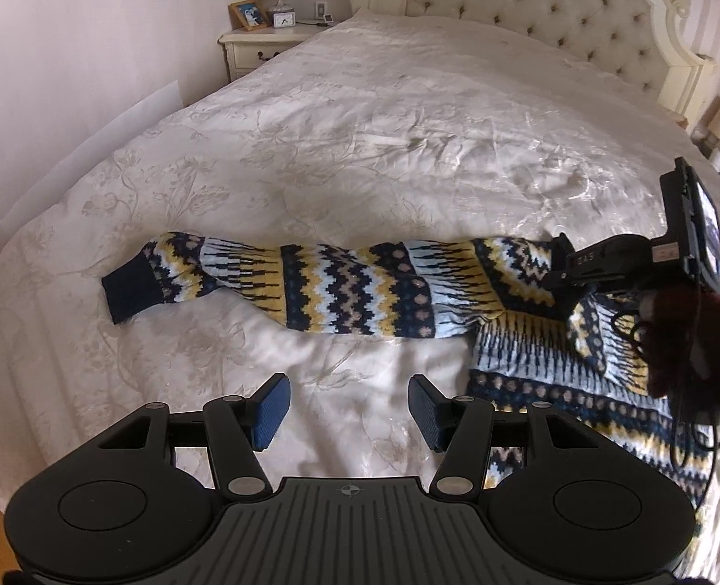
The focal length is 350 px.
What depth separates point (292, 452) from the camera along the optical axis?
0.265 m

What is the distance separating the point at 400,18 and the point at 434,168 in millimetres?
1151

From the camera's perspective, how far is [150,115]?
1.097 meters

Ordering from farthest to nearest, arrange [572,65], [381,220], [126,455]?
[572,65]
[381,220]
[126,455]

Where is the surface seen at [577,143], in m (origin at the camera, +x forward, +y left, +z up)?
(0.667, -0.519, 0.357)

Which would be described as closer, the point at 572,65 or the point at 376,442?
the point at 376,442

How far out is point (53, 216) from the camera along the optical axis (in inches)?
13.34

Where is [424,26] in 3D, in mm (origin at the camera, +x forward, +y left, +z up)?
(1070, -261, 1039)

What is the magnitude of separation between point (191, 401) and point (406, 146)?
0.482 metres

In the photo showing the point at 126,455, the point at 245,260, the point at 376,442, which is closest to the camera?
the point at 126,455

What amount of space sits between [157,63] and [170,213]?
3.835ft

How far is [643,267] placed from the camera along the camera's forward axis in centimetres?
19.7

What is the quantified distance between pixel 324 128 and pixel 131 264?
388 mm

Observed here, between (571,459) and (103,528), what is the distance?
0.096 meters

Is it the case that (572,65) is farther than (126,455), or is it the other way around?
(572,65)

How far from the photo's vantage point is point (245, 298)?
345 mm

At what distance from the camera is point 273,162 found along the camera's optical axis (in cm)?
48.1

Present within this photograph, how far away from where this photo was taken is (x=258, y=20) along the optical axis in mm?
1262

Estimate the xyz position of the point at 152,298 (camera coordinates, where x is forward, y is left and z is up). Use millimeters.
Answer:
(323, 217, -5)

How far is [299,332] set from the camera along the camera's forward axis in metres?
0.332

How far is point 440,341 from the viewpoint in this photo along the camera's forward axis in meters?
0.345

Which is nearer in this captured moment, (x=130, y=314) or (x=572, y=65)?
(x=130, y=314)

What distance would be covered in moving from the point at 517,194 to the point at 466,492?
0.533m
